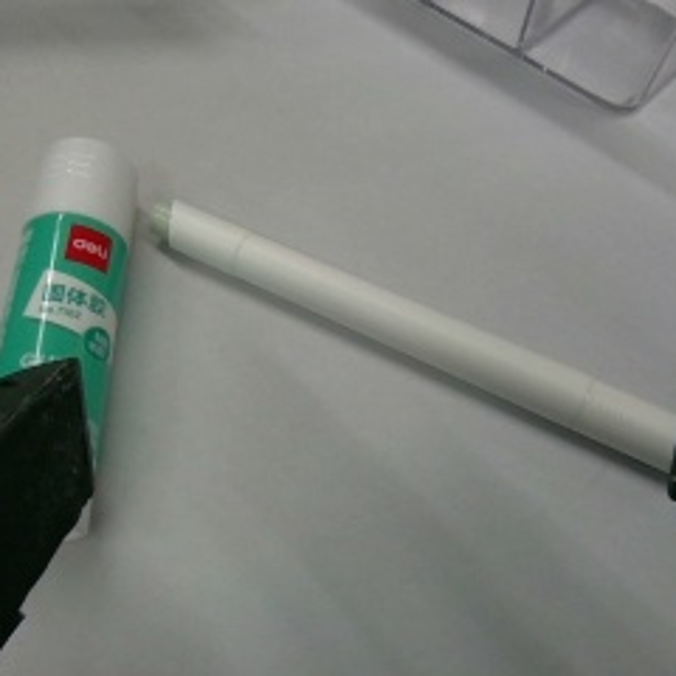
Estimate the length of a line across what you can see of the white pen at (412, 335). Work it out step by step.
True size ≈ 1.2 cm
Opposite edges: (405, 352), (425, 308)
Apparent size = √((425 − 405)² + (352 − 308)²) = 48 px
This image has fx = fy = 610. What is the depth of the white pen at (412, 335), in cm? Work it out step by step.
Depth = focal length × true size ÷ apparent size = 610 × 1.2 ÷ 48 = 15.2 cm
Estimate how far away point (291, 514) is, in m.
0.134
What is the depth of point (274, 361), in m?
0.152
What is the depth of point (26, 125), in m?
0.193
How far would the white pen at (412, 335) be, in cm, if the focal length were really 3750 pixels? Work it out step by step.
Depth = focal length × true size ÷ apparent size = 3750 × 1.2 ÷ 48 = 93.8 cm
